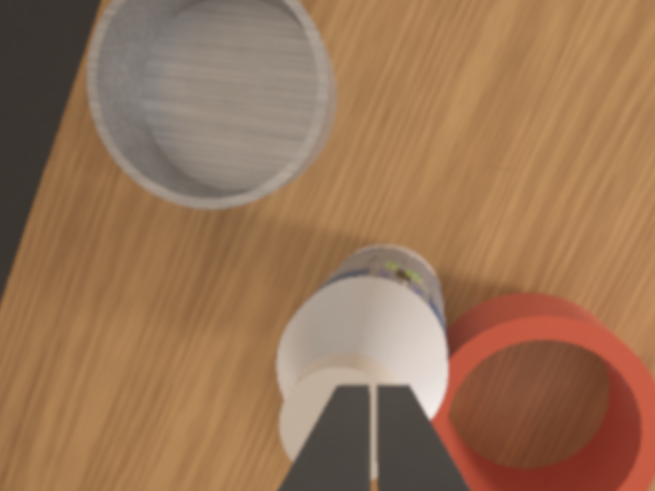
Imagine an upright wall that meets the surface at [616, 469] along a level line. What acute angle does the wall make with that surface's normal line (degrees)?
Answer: 90
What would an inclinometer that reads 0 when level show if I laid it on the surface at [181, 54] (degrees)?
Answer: 0
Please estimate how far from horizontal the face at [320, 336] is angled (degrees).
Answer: 66
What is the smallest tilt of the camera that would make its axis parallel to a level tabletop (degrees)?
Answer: 79
